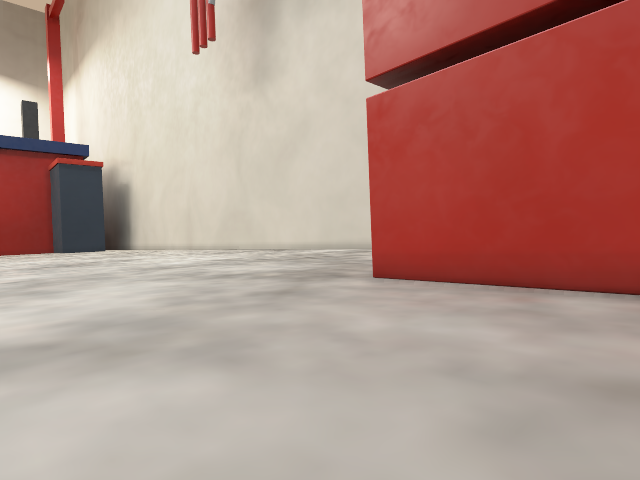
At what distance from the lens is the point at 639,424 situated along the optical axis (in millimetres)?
103

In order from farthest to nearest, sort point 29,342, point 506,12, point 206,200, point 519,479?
point 206,200
point 506,12
point 29,342
point 519,479

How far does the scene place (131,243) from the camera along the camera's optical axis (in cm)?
335.0

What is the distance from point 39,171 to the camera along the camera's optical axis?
127.04 inches

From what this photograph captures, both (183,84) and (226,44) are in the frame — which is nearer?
(226,44)

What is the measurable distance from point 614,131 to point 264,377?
0.32m

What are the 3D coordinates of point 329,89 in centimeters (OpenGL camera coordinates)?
(3.7, 59.1, -151.1)

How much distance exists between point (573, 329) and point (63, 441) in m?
0.22

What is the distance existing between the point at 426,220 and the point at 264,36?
5.664ft

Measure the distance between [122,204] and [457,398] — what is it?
12.669 feet

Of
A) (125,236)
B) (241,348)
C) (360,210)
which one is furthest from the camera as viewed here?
(125,236)

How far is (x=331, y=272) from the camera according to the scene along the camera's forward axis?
1.847 ft

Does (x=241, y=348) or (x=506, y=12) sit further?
(x=506, y=12)

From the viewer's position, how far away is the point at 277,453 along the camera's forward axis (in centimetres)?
9.6

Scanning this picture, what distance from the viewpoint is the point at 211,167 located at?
7.348ft

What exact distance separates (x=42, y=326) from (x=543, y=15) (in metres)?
0.47

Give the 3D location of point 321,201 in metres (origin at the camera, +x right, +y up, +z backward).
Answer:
(0.006, 0.157, -1.567)

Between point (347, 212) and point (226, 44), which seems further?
point (226, 44)

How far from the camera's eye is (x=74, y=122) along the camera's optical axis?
15.768ft

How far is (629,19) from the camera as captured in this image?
11.17 inches

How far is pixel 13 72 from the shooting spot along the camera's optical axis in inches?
200.23

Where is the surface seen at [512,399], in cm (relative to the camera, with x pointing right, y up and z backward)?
(6.0, -5.0, -12.1)

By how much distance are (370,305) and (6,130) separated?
645.6 centimetres
